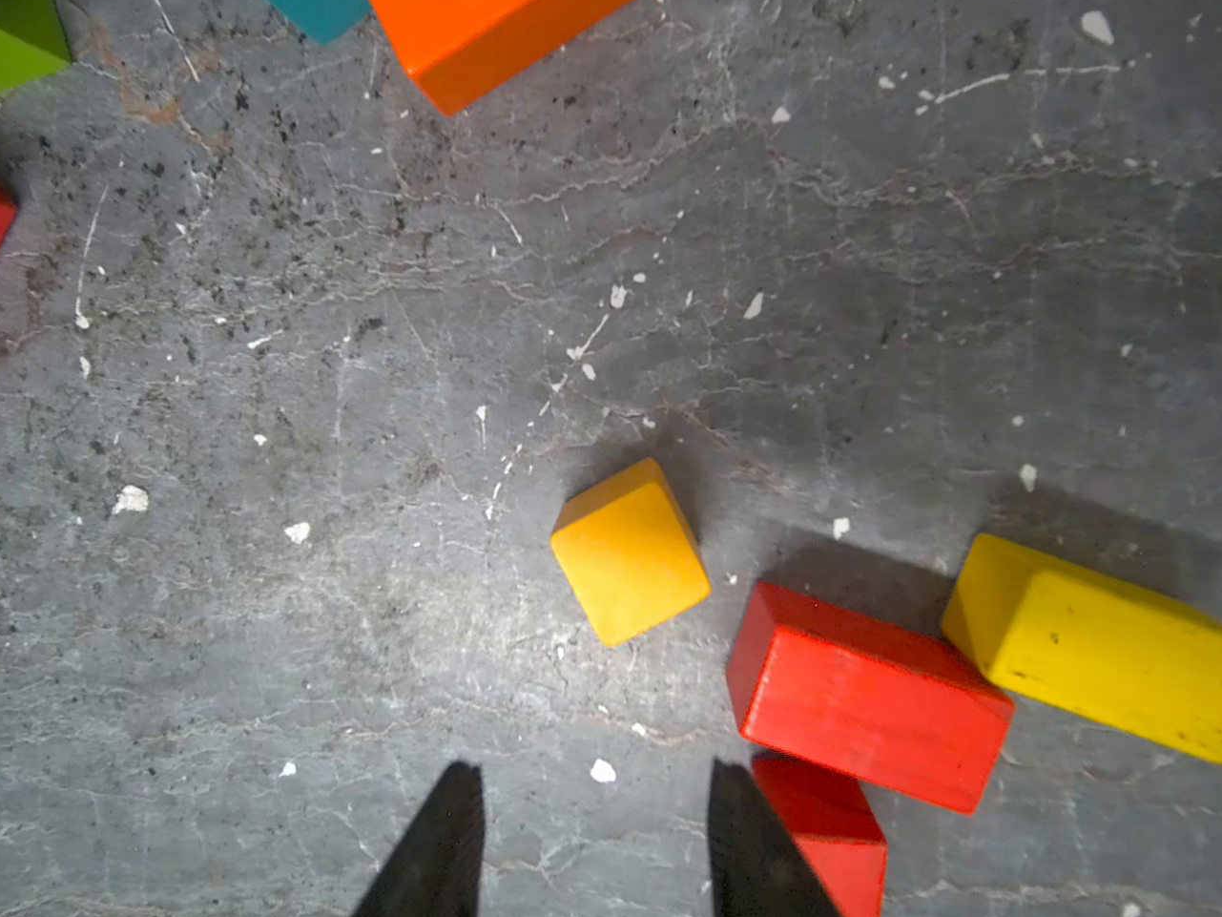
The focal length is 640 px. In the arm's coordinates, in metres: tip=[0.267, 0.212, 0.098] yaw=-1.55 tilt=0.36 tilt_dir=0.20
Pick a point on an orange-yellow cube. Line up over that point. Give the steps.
Orange-yellow cube: pixel (630, 552)
Spot straight below the gripper: (631, 622)
Gap right in the image ≈ -0.001 m
Gap up in the image ≈ 0.017 m
Image right, in the arm's axes = (cos(yaw), sin(yaw)) = (cos(-1.55), sin(-1.55)) = (0.021, -1.000)
Image up, in the arm's axes = (-sin(yaw), cos(yaw)) = (1.000, 0.021)
Move = gap right × image right + gap up × image up = -0.001 × (0.021, -1.000) + 0.017 × (1.000, 0.021) = (0.017, 0.001) m
New position = tip + move = (0.267, 0.212) + (0.017, 0.001) = (0.284, 0.213) m
Length of the move = √(0.017² + 0.001²) = 0.017 m
Lined up before moving (within 0.02 m)? 0.017 < 0.02, so yes
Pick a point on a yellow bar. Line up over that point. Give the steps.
Yellow bar: pixel (1109, 645)
Spot straight below the gripper: (631, 622)
Gap right in the image ≈ 0.112 m
Gap up in the image ≈ -0.002 m
Image right, in the arm's axes = (cos(yaw), sin(yaw)) = (cos(-1.55), sin(-1.55)) = (0.021, -1.000)
Image up, in the arm's axes = (-sin(yaw), cos(yaw)) = (1.000, 0.021)
Move = gap right × image right + gap up × image up = 0.112 × (0.021, -1.000) + (-0.002) × (1.000, 0.021) = (0.000, -0.112) m
New position = tip + move = (0.267, 0.212) + (0.000, -0.112) = (0.267, 0.100) m
Length of the move = √(0.000² + (-0.112)²) = 0.112 m
Lined up before moving (within 0.02 m)? 0.112 ≥ 0.02, so no
